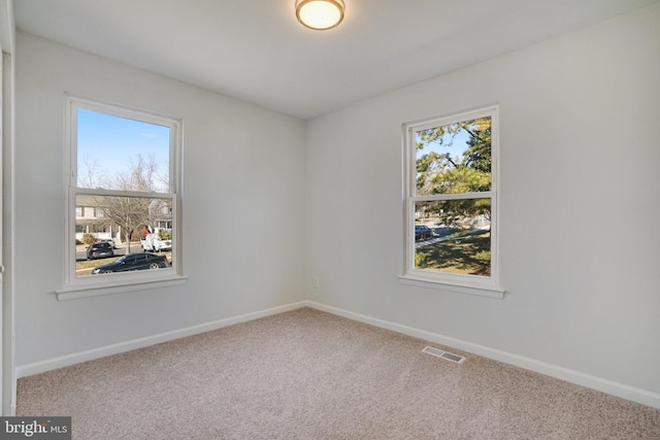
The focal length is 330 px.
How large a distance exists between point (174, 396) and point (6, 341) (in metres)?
0.99

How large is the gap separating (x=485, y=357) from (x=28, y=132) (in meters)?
4.04

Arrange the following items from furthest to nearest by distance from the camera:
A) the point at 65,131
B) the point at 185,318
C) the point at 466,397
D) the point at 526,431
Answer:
the point at 185,318, the point at 65,131, the point at 466,397, the point at 526,431

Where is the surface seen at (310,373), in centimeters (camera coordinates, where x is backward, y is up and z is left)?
(-252, -118, 15)

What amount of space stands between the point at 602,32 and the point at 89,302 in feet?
14.5

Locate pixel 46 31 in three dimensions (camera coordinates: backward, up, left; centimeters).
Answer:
(-241, 139, 208)

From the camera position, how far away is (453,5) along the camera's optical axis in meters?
2.11

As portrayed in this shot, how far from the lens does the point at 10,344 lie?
6.17 ft

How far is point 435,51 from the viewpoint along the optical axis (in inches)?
105

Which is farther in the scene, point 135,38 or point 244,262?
point 244,262

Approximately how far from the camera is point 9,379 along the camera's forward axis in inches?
74.2

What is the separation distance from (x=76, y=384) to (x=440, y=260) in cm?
314

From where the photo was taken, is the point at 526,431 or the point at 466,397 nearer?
the point at 526,431

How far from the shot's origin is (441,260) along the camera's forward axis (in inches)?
128

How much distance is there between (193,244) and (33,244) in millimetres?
1219

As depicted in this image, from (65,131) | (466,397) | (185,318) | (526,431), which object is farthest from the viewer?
(185,318)

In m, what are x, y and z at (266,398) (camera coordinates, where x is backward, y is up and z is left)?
(-2.17, -1.18, 0.42)

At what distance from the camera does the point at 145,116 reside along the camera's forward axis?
3107 mm

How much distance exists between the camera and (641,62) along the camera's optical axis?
2152mm

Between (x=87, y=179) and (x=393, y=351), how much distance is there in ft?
9.98

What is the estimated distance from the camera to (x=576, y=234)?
239 cm

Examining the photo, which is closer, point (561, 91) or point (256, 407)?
point (256, 407)

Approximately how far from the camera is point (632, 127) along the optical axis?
2178mm
